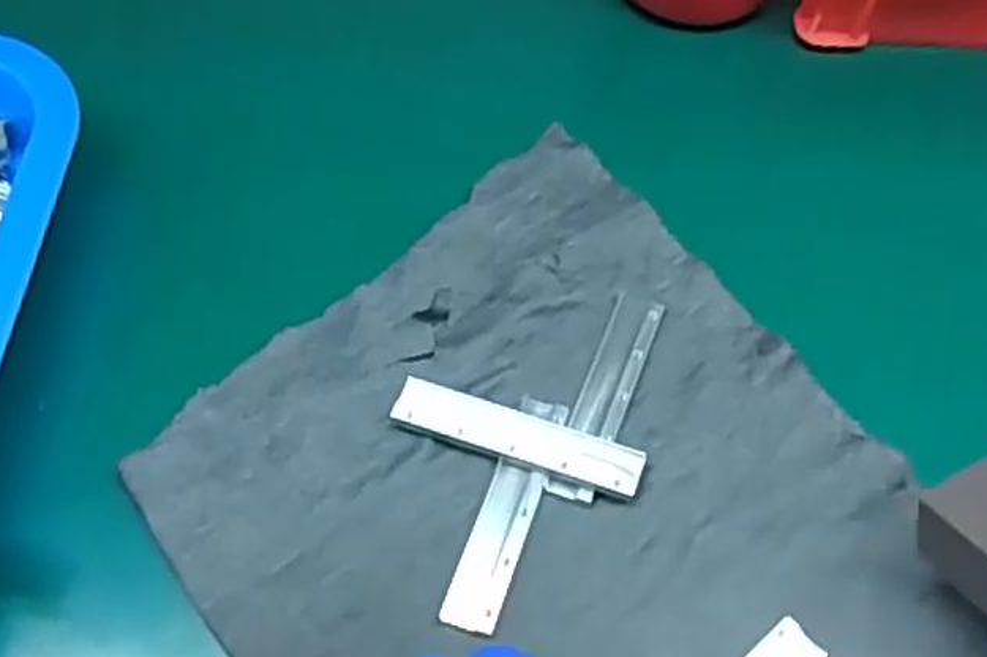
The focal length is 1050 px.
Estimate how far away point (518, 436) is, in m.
0.34
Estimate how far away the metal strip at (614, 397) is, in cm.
35.6
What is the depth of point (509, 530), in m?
0.33
